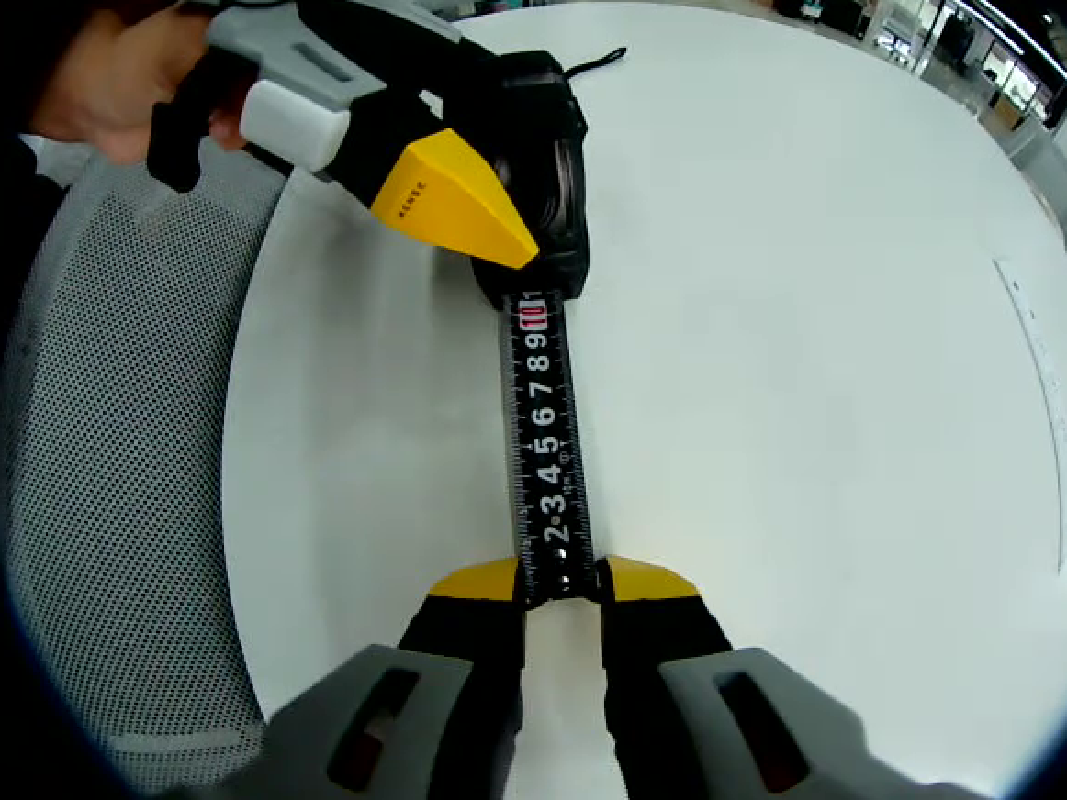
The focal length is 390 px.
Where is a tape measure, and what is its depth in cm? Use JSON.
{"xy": [548, 487], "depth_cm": 11.9}
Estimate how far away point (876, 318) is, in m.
0.153
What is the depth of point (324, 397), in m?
0.152
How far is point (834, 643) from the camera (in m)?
0.105
